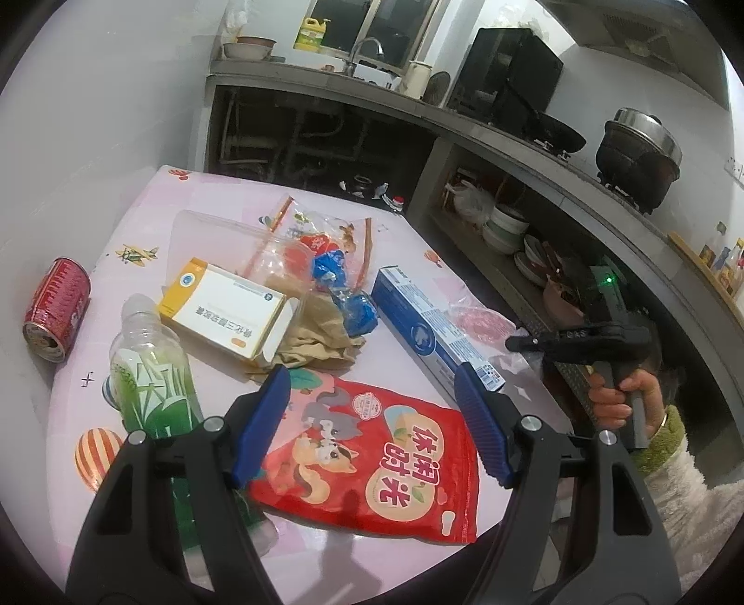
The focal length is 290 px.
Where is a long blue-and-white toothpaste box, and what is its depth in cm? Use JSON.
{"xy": [435, 339], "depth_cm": 29.7}
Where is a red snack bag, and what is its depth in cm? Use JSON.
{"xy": [404, 454], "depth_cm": 20.5}
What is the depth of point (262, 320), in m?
0.234
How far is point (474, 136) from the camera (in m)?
0.844
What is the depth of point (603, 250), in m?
0.811
